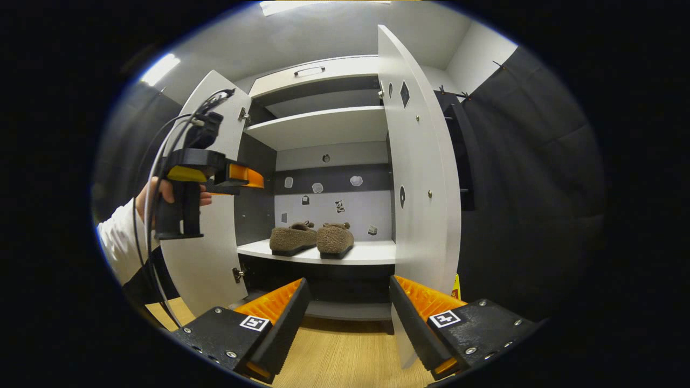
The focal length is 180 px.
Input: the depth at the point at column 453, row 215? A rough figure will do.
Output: 11 centimetres
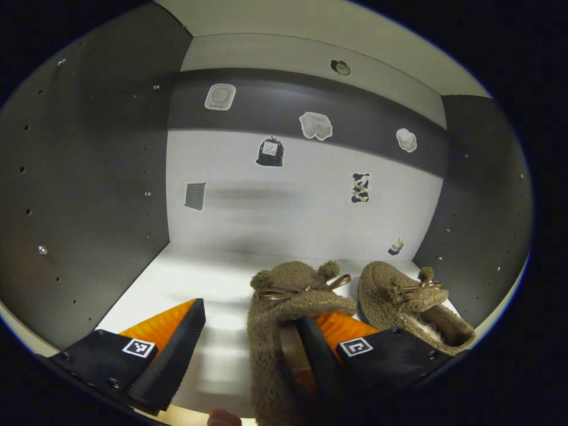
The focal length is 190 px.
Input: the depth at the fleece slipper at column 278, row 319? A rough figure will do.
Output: 12 centimetres
